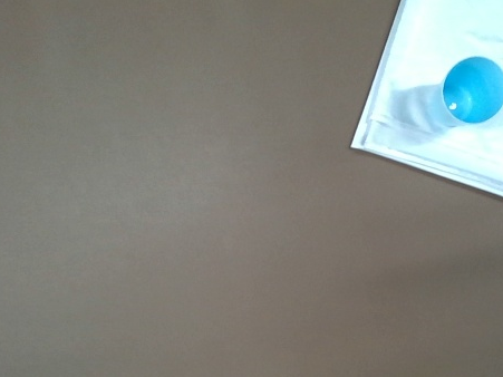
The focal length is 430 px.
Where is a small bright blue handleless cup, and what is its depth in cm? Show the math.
Position in the image: (474, 90)
Edge pixels: (475, 57), (475, 122)
Apparent size = 122 - 57 = 65 px
Actual size ≈ 7.4 cm
Distance from the camera = focal length × actual size / apparent size = 430 × 7.4 / 65 = 49.0 cm
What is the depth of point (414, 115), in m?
0.575
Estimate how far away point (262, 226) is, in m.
0.603
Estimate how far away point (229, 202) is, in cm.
59.9
